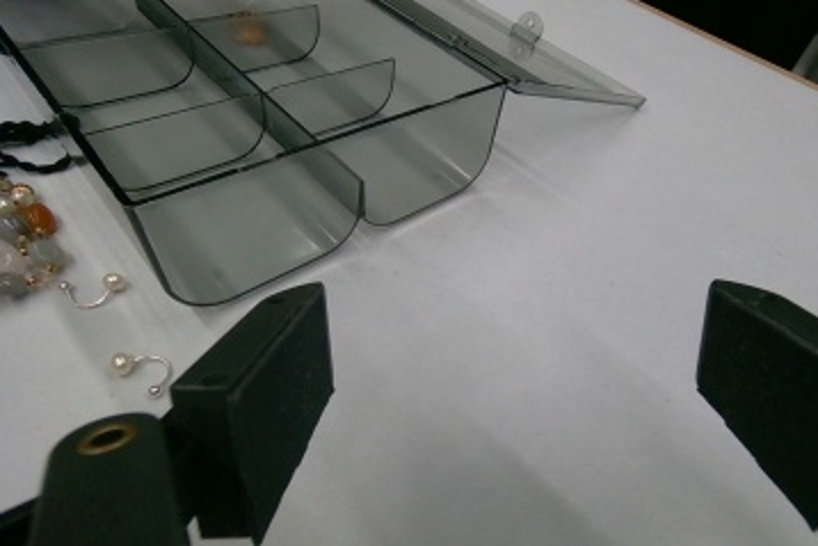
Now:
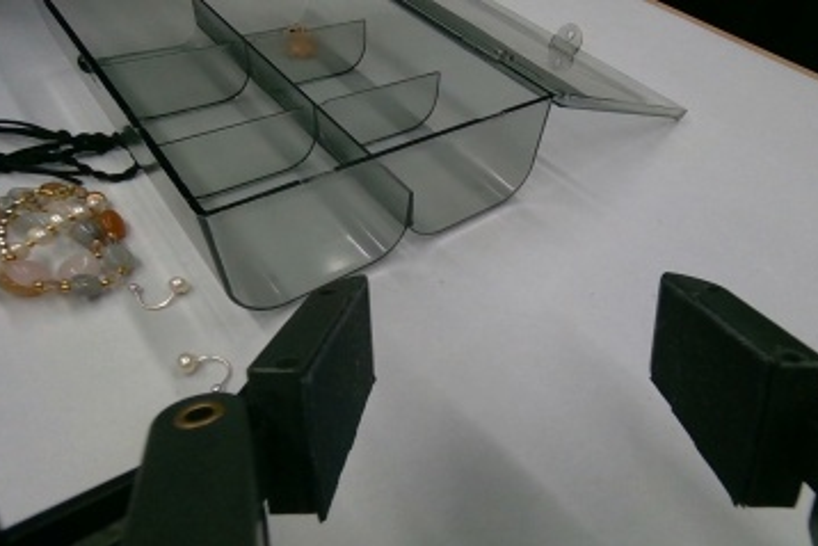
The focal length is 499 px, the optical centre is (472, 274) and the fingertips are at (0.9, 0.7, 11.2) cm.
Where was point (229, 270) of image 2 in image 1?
[165, 264]
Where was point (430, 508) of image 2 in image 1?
[388, 506]
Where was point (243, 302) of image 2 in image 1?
[183, 298]
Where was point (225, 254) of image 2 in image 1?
[159, 248]
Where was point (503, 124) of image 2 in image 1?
[456, 110]
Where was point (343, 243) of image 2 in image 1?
[291, 235]
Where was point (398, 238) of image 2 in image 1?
[351, 229]
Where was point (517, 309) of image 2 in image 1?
[475, 300]
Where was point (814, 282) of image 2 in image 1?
[771, 266]
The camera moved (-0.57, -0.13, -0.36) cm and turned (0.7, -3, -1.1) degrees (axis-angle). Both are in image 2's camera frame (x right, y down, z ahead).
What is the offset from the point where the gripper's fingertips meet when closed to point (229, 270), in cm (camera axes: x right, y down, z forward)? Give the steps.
In image 1: (165, 264)
Lens distortion: small
With the camera's turn undone = (165, 264) rotated by (-0.7, 3, 1.1) degrees = (200, 265)
Disparity in x = 200 - 229 = -29 px
Pixels from centre = 200 - 472 = -272 px
Depth = (focal length × move right - pixels from centre × move ahead) / disparity = (499 × (-0.57) - (-272) × (-0.36)) / (-29) = (-284.43 - 97.92) / (-29) = -382.35 / (-29) = 13.2 cm
Right of the camera = (x - centre x) × depth / focal length = (229 - 472) × 13.2 / 499 = -6.4 cm
Down from the camera = (y - centre y) × depth / focal length = (270 - 274) × 13.2 / 499 = -0.1 cm
Offset = (right, down, depth) - fingertips = (-6.4, -0.1, 13.2) - (0.9, 0.7, 11.2) = (-7.3, -0.8, 2.0) cm
Would the fingertips close on that exact spot? no
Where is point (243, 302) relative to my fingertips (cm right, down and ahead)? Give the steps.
In image 1: (183, 298)
Lens distortion: small
With the camera's turn undone = (183, 298) rotated by (-0.7, 3, 1.1) degrees = (216, 298)
Disparity in x = 216 - 243 = -27 px
Pixels from centre = 216 - 472 = -256 px
Depth = (focal length × move right - pixels from centre × move ahead) / disparity = (499 × (-0.57) - (-256) × (-0.36)) / (-27) = (-284.43 - 92.16) / (-27) = -376.59 / (-27) = 13.9 cm
Right of the camera = (x - centre x) × depth / focal length = (243 - 472) × 13.9 / 499 = -6.4 cm
Down from the camera = (y - centre y) × depth / focal length = (302 - 274) × 13.9 / 499 = 0.8 cm
Offset = (right, down, depth) - fingertips = (-6.4, 0.8, 13.9) - (0.9, 0.7, 11.2) = (-7.3, 0.1, 2.7) cm
Would the fingertips close on that exact spot? no
